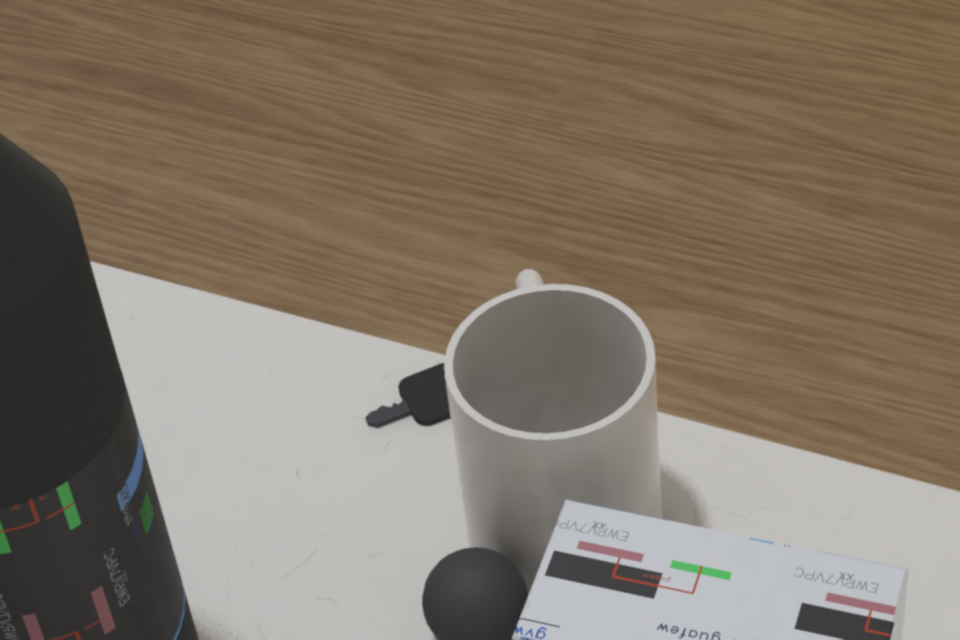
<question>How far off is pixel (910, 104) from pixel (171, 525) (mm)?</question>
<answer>1550</answer>
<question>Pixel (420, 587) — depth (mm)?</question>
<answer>897</answer>
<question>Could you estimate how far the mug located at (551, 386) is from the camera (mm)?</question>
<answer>906</answer>
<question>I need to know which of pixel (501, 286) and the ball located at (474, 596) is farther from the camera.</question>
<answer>pixel (501, 286)</answer>
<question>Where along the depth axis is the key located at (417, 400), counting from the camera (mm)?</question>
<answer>960</answer>
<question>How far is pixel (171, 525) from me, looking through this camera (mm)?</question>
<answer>929</answer>
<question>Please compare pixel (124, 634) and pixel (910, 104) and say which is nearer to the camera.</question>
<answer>pixel (124, 634)</answer>
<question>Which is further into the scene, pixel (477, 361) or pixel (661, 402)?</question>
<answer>pixel (661, 402)</answer>
